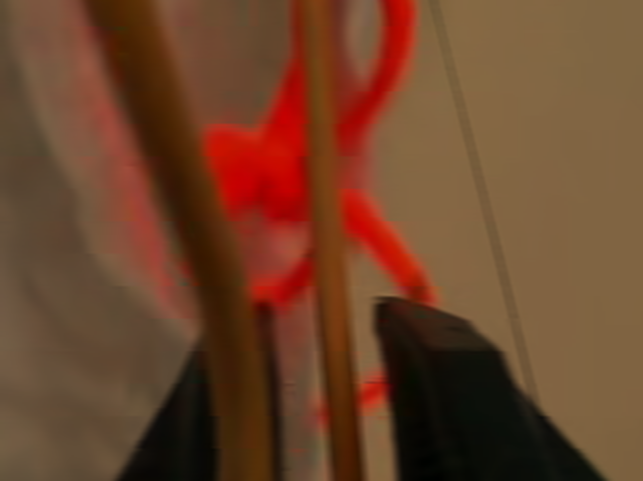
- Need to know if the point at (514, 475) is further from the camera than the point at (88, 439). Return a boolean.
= false
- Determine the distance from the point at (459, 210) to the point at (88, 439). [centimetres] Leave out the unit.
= 15.1
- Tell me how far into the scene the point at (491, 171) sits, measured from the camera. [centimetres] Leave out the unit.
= 29.4
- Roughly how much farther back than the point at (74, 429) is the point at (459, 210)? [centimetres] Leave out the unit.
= 9.9
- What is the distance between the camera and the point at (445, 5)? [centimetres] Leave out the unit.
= 29.6
